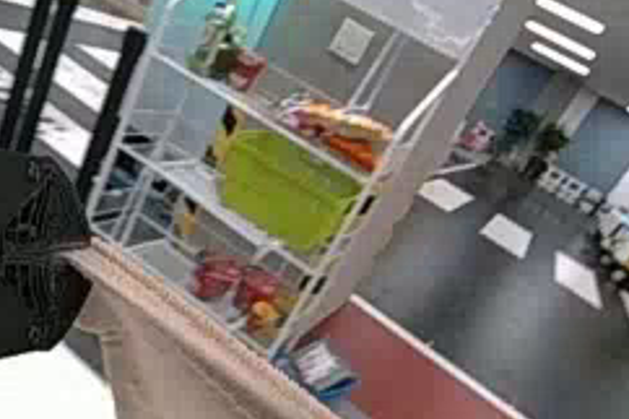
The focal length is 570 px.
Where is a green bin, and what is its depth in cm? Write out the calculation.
Pixel: (284, 188)
Edges: (229, 155), (339, 224)
Apparent span = √((339 − 229)² + (224 − 155)²) = 130 px
True span ≈ 34.5 cm
Distance = focal length × true span ÷ apparent span = 570 × 34.5 ÷ 130 = 151.3 cm
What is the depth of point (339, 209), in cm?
141.6
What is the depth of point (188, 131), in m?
2.056
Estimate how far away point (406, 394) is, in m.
2.403
